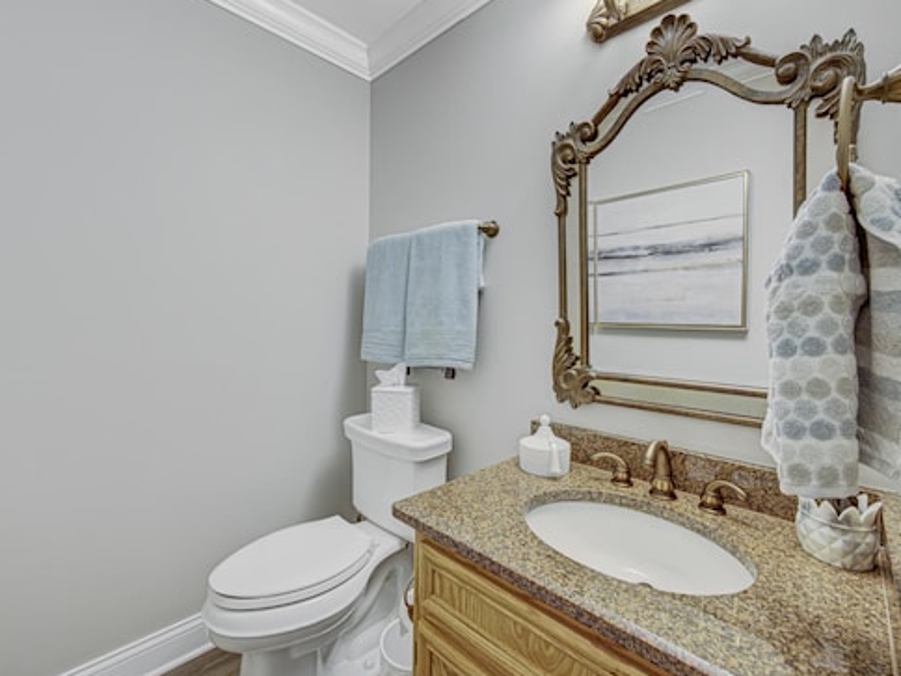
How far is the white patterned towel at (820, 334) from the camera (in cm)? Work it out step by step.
Edges: (831, 170), (818, 498)
Real span ≈ 38.7 cm
Span in pixels = √((831 - 818)² + (498 - 170)²) = 328 px
Focal length ≈ 430 px
Depth = focal length × real span / span in pixels = 430 × 38.7 / 328 = 50.7 cm
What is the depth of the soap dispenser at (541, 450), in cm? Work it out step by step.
Edges: (544, 414), (544, 477)
Real span ≈ 16.5 cm
Span in pixels = 477 - 414 = 63 px
Depth = focal length × real span / span in pixels = 430 × 16.5 / 63 = 112.6 cm
